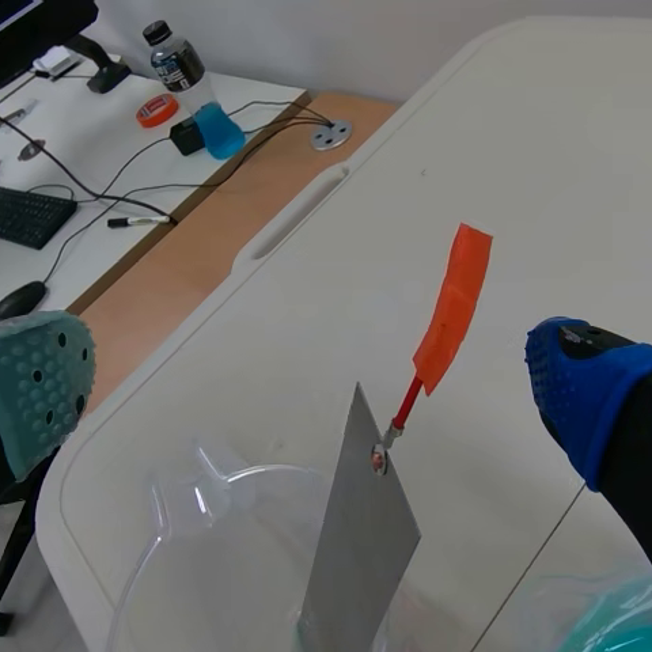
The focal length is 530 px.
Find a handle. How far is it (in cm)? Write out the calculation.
Pixel: (290, 218)
Edge pixels: (235, 271), (345, 164)
Size in pixels = sqrt((345 - 235)**2 + (271 - 164)**2) = 153 px
Actual size ~ 12.4 cm
Distance = focal length * actual size / size in pixels = 530 * 12.4 / 153 = 43.0 cm
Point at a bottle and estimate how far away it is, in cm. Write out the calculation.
Pixel: (175, 60)
Edge pixels: (178, 98), (208, 79)
Size in pixels = sqrt((208 - 178)**2 + (98 - 79)**2) = 36 px
Actual size ~ 5.6 cm
Distance = focal length * actual size / size in pixels = 530 * 5.6 / 36 = 82.4 cm
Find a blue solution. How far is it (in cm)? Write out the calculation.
Pixel: (223, 136)
Edge pixels: (205, 142), (231, 119)
Size in pixels = sqrt((231 - 205)**2 + (142 - 119)**2) = 35 px
Actual size ~ 5.8 cm
Distance = focal length * actual size / size in pixels = 530 * 5.8 / 35 = 87.8 cm
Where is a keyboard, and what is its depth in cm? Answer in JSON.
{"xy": [15, 216], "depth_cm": 103.2}
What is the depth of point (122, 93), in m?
1.27
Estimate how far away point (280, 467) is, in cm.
28.5
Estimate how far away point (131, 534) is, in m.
0.29
